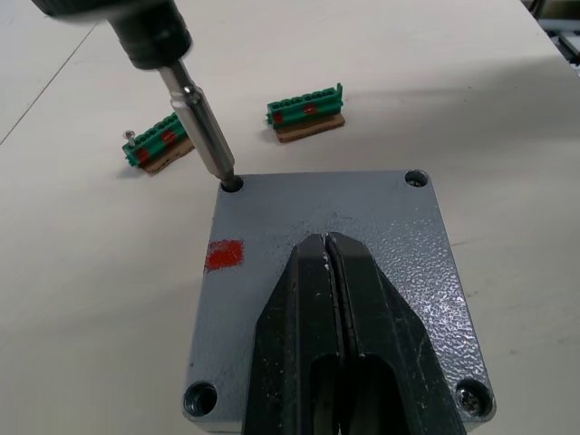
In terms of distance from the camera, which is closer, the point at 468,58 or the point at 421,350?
the point at 421,350

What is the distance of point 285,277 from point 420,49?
0.251 metres

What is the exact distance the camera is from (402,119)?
0.221m

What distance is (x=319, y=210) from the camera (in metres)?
0.111

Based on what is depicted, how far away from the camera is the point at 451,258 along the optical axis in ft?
0.329

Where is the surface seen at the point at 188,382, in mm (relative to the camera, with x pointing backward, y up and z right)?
(-82, -38, -24)

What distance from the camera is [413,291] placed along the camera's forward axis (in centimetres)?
9.2

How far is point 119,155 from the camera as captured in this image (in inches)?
8.43

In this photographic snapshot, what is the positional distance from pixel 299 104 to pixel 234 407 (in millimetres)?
172

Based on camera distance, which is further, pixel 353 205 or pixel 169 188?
pixel 169 188

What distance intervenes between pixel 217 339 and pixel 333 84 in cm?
20.6

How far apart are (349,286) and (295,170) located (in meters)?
0.133

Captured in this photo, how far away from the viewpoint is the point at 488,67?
24.9cm

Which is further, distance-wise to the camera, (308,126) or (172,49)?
(308,126)

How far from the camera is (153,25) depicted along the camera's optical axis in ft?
0.238

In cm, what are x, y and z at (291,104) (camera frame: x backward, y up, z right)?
(-21.2, 6.8, 0.0)

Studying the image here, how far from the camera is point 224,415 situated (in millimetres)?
77

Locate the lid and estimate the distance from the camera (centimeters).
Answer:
(281, 213), 11.1 centimeters
